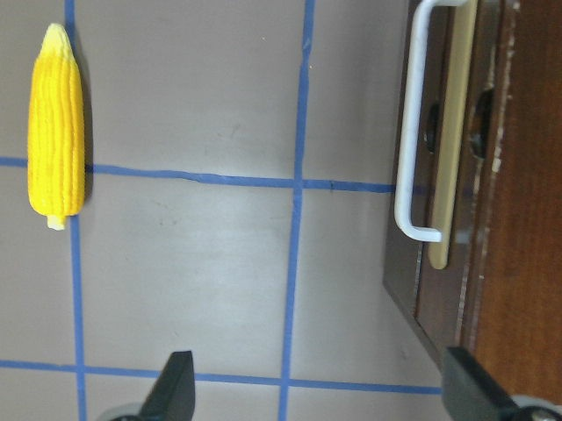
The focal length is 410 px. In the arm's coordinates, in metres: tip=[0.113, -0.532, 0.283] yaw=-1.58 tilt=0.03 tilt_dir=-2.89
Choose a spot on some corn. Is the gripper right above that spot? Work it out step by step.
Corn: at (55, 131)
Where the gripper would land: (294, 226)
Offset right in the picture ~ -0.230 m
Offset up in the picture ~ 0.107 m
Picture right, in the arm's axes = (cos(yaw), sin(yaw)) = (cos(-1.58), sin(-1.58)) = (-0.009, -1.000)
Picture up, in the arm's axes = (-sin(yaw), cos(yaw)) = (1.000, -0.009)
Move = offset right * picture right + offset up * picture up = -0.230 * (-0.009, -1.000) + 0.107 * (1.000, -0.009) = (0.109, 0.229) m
New position = tip + move = (0.113, -0.532) + (0.109, 0.229) = (0.222, -0.303) m
Distance to move = sqrt(0.109**2 + 0.229**2) = 0.254 m
Lined up (within 0.02 m)? 0.254 >= 0.02, so no
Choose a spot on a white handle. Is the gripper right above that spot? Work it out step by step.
White handle: at (418, 39)
Where the gripper would land: (294, 226)
Offset right in the picture ~ 0.080 m
Offset up in the picture ~ 0.153 m
Picture right, in the arm's axes = (cos(yaw), sin(yaw)) = (cos(-1.58), sin(-1.58)) = (-0.009, -1.000)
Picture up, in the arm's axes = (-sin(yaw), cos(yaw)) = (1.000, -0.009)
Move = offset right * picture right + offset up * picture up = 0.080 * (-0.009, -1.000) + 0.153 * (1.000, -0.009) = (0.152, -0.081) m
New position = tip + move = (0.113, -0.532) + (0.152, -0.081) = (0.265, -0.613) m
Distance to move = sqrt(0.152**2 + (-0.081)**2) = 0.172 m
Lined up (within 0.02 m)? 0.172 >= 0.02, so no
